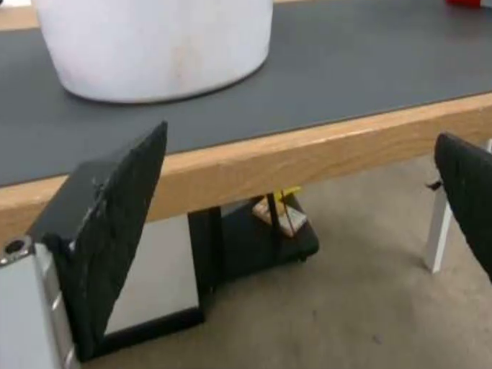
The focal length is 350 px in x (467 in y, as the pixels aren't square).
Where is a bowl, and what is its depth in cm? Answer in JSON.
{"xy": [150, 6], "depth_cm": 23.7}
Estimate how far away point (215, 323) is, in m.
1.093
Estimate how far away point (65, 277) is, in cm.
7.9
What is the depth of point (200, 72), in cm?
27.5
